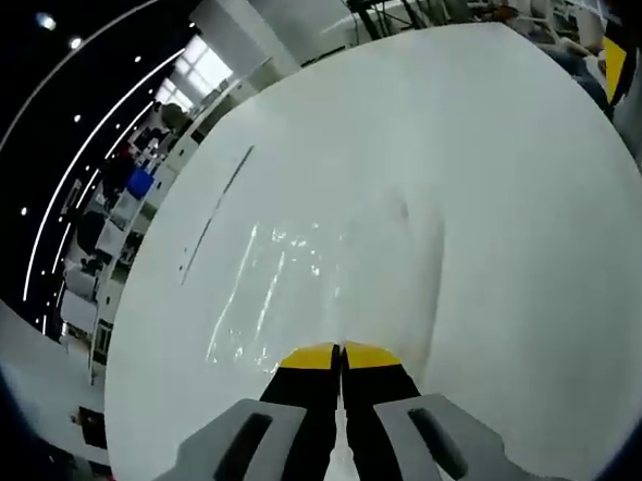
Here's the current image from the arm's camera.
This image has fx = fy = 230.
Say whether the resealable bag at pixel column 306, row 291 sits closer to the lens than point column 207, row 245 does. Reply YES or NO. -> YES
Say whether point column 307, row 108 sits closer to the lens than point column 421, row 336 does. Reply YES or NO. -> NO
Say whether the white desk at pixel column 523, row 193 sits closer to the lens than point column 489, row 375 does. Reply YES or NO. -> NO
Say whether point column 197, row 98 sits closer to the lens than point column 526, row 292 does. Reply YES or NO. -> NO
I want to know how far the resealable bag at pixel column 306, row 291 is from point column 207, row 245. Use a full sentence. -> Between the resealable bag at pixel column 306, row 291 and point column 207, row 245, the distance is 0.232 m.
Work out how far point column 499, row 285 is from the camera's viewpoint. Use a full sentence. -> Point column 499, row 285 lies at roughly 0.113 m from the camera.
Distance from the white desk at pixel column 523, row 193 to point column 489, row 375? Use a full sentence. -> A string stretched from point column 489, row 375 to the white desk at pixel column 523, row 193 would measure 0.134 m.
